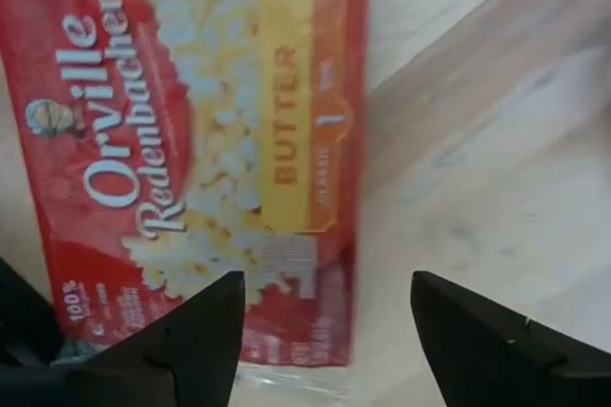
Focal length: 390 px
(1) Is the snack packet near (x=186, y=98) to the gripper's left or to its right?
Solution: Left
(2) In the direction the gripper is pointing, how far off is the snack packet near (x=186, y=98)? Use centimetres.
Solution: About 1.8 cm
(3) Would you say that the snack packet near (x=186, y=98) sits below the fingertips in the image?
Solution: No
